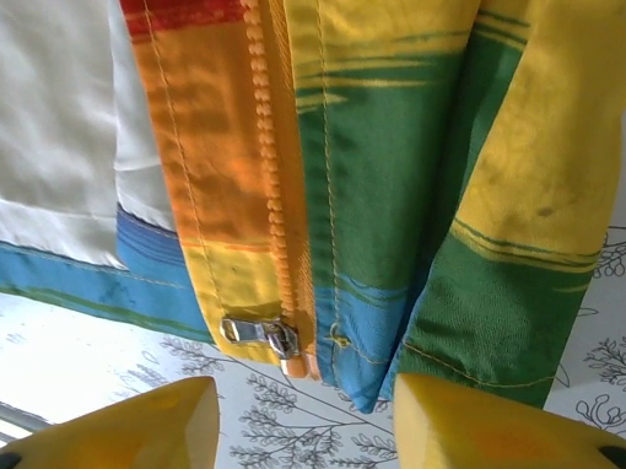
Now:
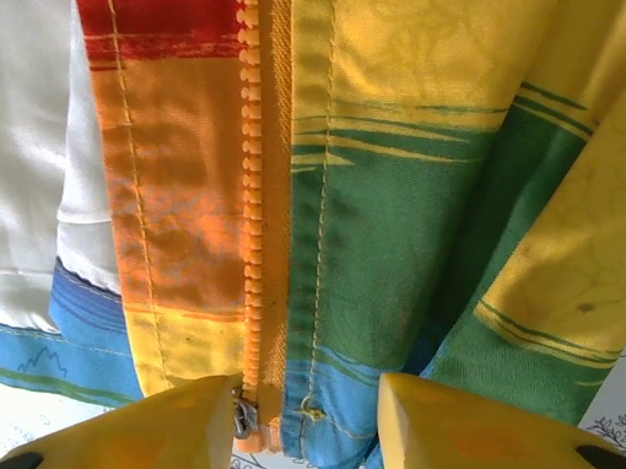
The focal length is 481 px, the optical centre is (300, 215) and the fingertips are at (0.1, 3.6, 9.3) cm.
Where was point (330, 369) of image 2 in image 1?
[349, 296]
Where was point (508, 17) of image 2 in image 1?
out of view
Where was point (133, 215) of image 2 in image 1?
[177, 162]
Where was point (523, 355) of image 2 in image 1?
[498, 267]
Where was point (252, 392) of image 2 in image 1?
[290, 318]
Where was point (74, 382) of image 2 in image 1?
[141, 312]
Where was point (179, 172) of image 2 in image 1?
[209, 123]
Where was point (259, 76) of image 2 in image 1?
[261, 33]
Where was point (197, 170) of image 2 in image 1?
[222, 119]
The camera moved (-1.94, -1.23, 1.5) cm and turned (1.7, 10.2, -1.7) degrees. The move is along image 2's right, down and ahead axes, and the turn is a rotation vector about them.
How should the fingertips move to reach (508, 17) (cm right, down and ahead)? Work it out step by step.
Same point in image 1: out of view, so can't triangulate
Estimated depth ≈ 7.5 cm
Right of the camera = (x - centre x) * depth / focal length = (508 - 300) * 7.5 / 481 = 3.2 cm
Down from the camera = (y - centre y) * depth / focal length = (17 - 215) * 7.5 / 481 = -3.1 cm
From the fingertips = (right, down, depth) - fingertips = (3.2, -3.1, 7.5) - (0.1, 3.6, 9.3) = (3.1, -6.7, -1.8) cm
If I closed now, would that point be between the fingertips? no
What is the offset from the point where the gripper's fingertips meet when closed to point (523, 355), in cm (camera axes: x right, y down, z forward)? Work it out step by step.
Same point in image 1: (498, 267)
Lens distortion: small
Without the rotation = (498, 267) rotated by (-1.7, -10.2, 1.7) degrees = (403, 283)
Disparity in x = 403 - 523 = -120 px
Pixels from centre = 403 - 300 = 103 px
Depth = (focal length * move right - pixels from centre * move ahead) / disparity = (481 * (-1.94) - 103 * 1.5) / (-120) = (-933.14 - 154.5) / (-120) = -1087.64 / (-120) = 9.1 cm
Right of the camera = (x - centre x) * depth / focal length = (523 - 300) * 9.1 / 481 = 4.2 cm
Down from the camera = (y - centre y) * depth / focal length = (355 - 215) * 9.1 / 481 = 2.6 cm
From the fingertips = (right, down, depth) - fingertips = (4.2, 2.6, 9.1) - (0.1, 3.6, 9.3) = (4.1, -1.0, -0.2) cm
If I closed now, would that point be between the fingertips? maybe
